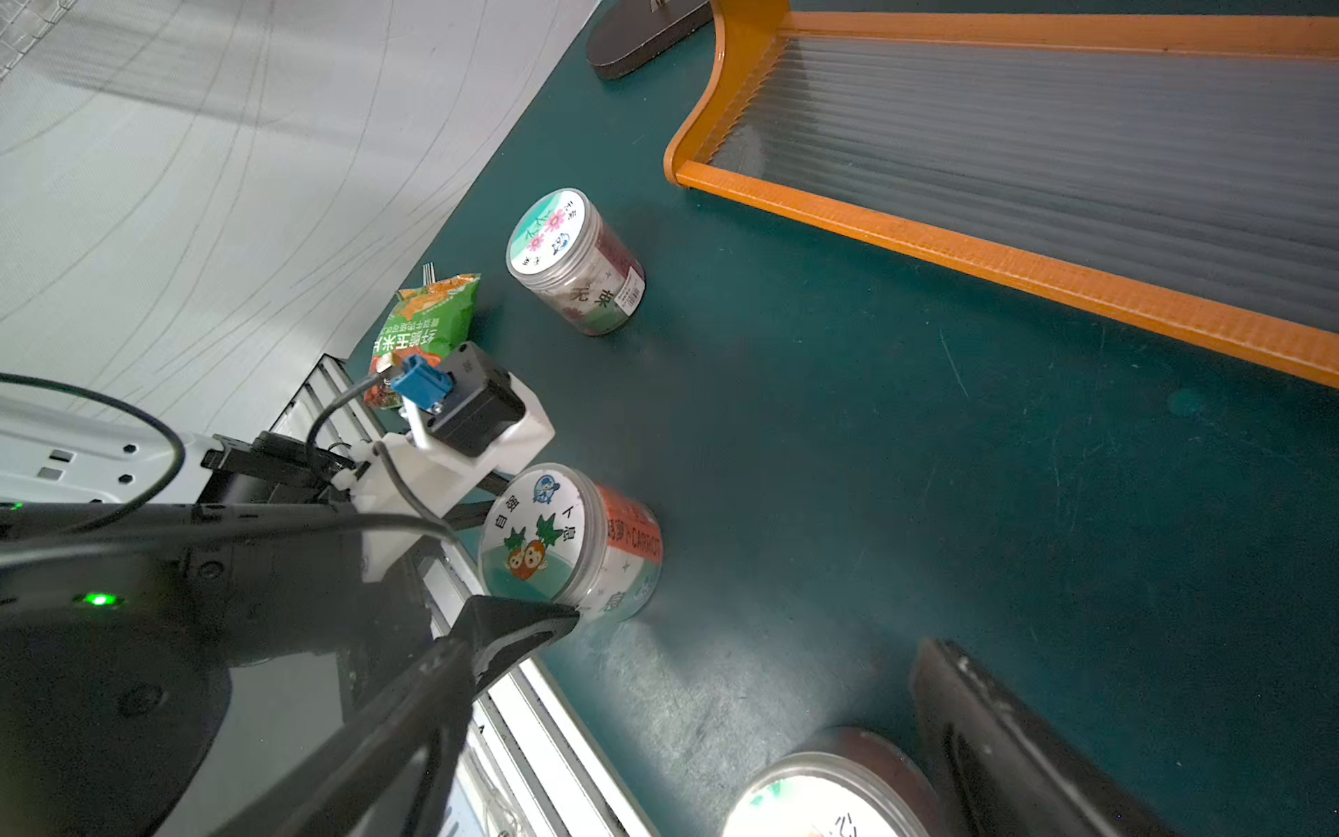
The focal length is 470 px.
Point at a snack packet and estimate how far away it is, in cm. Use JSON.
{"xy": [429, 318], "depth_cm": 49.7}
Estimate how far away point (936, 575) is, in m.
0.259
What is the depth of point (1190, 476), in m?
0.229
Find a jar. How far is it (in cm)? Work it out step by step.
Location: (569, 259)
Edge pixels: (543, 299), (612, 230)
Span in the image = √((612 − 543)² + (299 − 230)²) = 98 px
Physical span ≈ 7.7 cm
Distance = focal length × physical span ÷ span in the image = 470 × 7.7 ÷ 98 = 36.9 cm
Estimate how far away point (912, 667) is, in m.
0.247
